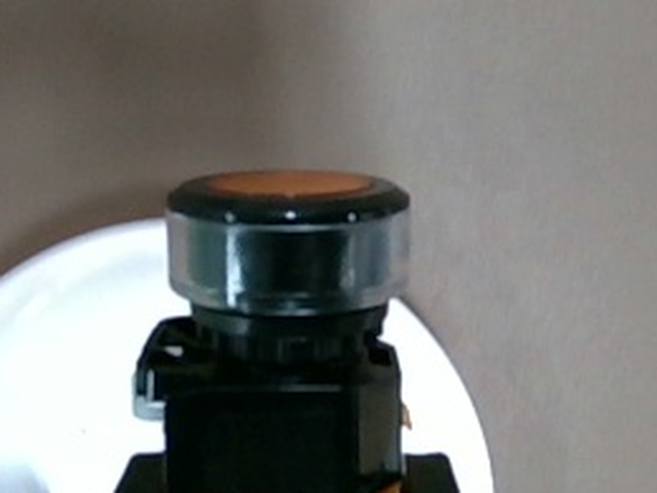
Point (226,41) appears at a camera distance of 29.7 centimetres.
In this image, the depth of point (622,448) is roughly 32.1 centimetres.
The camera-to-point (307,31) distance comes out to 29.7 centimetres.
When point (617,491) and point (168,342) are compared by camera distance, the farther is point (617,491).
